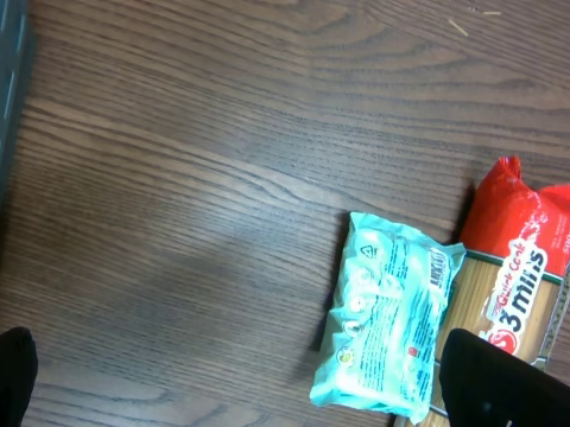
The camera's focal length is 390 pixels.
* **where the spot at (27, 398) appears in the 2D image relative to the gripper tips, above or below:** below
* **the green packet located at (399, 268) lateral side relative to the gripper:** right
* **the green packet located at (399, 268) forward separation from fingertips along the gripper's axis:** 13.9 centimetres
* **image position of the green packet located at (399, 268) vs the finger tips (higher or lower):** higher
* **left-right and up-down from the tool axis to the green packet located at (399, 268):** 10.9 centimetres right, 6.9 centimetres down
